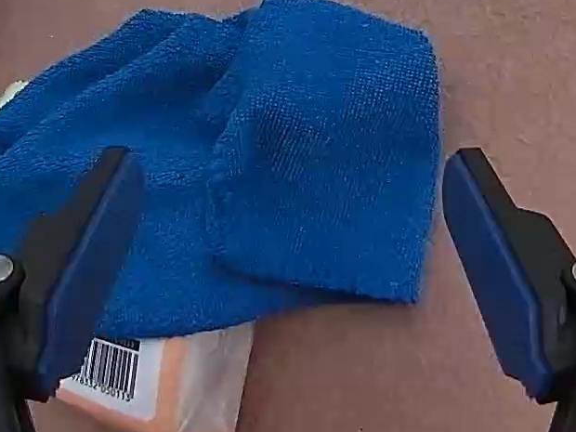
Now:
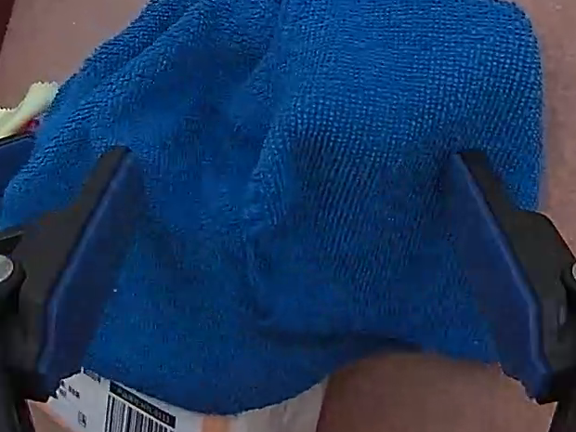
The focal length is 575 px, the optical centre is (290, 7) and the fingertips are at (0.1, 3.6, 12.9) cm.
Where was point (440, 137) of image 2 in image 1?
[364, 127]
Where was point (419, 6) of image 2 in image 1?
[354, 32]
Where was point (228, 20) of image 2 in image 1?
[199, 42]
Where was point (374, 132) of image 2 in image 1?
[314, 123]
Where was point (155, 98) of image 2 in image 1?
[133, 100]
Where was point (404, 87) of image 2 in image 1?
[339, 91]
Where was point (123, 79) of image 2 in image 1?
[103, 87]
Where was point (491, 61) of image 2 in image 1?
[404, 73]
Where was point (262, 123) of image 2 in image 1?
[225, 114]
